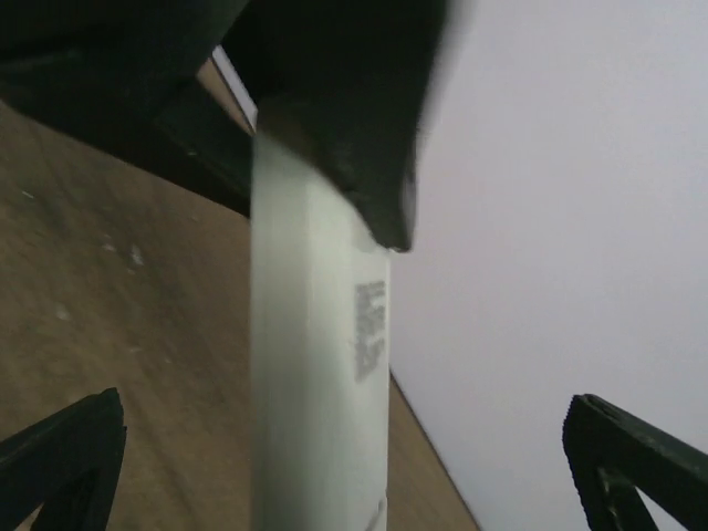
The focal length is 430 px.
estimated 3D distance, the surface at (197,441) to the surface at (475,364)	35.5 centimetres
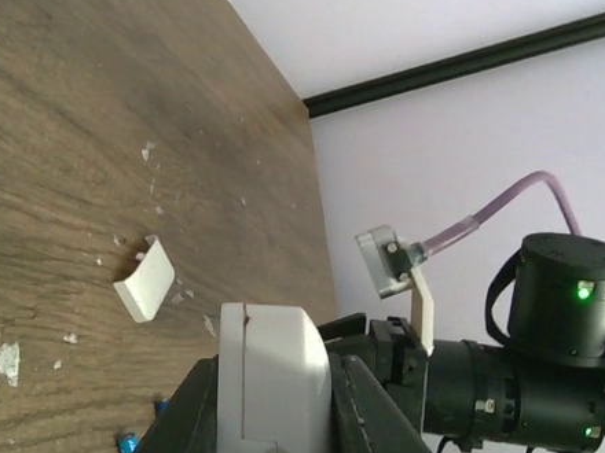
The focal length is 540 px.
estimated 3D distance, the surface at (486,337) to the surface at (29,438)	68.1 centimetres
